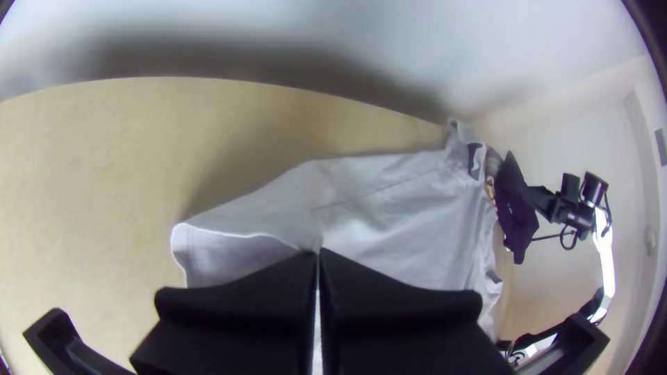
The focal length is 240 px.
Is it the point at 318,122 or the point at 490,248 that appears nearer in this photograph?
the point at 318,122

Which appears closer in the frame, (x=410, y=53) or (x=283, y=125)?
(x=283, y=125)

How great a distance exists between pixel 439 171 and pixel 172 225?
38.7 cm

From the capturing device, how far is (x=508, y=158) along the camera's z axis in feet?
1.79

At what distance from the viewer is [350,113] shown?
0.28 m

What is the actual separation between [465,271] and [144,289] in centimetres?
48.2

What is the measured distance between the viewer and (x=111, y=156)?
0.436ft

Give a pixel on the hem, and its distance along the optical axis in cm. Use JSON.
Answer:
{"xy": [182, 242], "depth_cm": 15.4}

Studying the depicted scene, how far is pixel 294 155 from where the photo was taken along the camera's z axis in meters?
0.23

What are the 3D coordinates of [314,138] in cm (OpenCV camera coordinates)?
(-0.2, -5.5, 24.3)

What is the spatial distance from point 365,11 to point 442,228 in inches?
15.43

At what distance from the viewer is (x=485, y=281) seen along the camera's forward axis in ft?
1.40

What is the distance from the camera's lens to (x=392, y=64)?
1.612ft

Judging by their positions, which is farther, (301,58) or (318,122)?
(301,58)

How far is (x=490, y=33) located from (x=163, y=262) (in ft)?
2.25

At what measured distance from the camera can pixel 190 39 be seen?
31.1 centimetres

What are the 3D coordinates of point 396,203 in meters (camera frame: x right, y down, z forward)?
(0.101, 0.015, 0.293)

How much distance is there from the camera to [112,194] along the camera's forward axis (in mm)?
130
